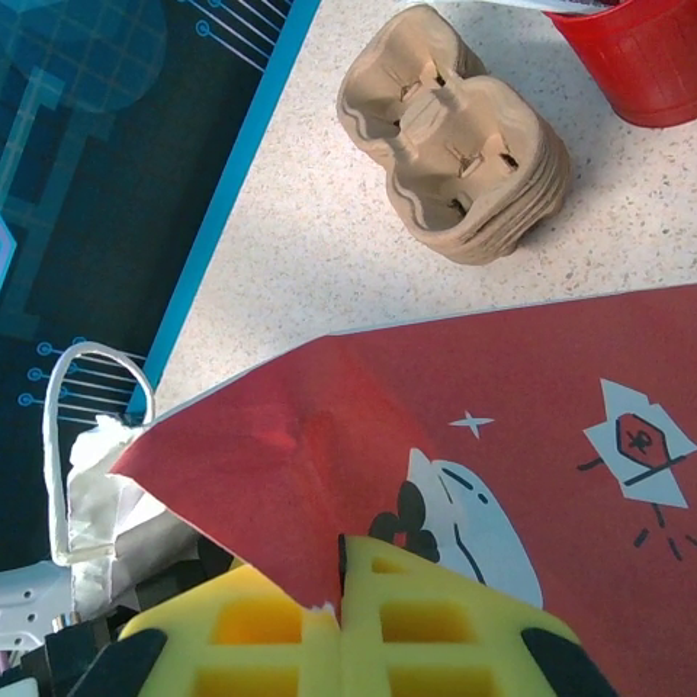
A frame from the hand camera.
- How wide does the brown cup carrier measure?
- About 10.3 cm
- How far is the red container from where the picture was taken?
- About 31.0 cm
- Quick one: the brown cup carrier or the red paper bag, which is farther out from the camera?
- The brown cup carrier
